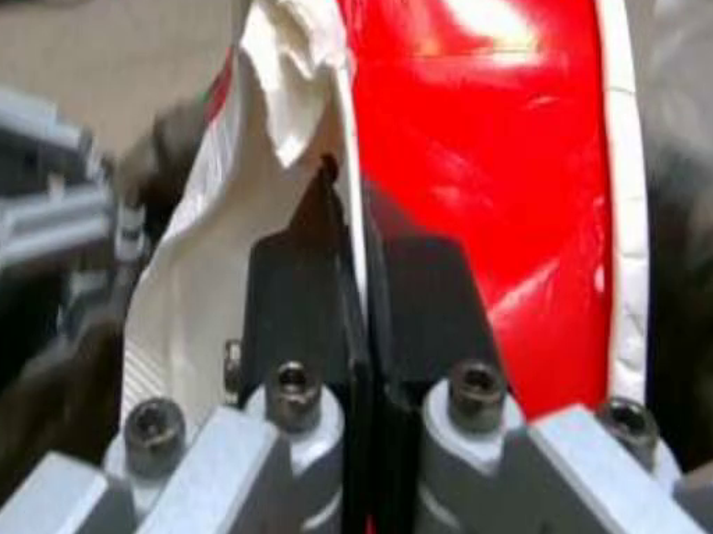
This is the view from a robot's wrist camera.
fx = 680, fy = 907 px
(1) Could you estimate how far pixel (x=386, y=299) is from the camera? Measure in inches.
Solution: 4.4 in
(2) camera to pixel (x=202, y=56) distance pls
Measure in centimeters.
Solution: 127.9 cm
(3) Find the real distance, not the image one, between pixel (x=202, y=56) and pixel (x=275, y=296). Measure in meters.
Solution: 1.240 m
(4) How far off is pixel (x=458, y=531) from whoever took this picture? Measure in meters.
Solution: 0.095 m
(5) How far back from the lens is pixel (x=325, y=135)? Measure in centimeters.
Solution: 14.2 cm
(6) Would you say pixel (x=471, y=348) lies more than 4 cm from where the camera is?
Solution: yep
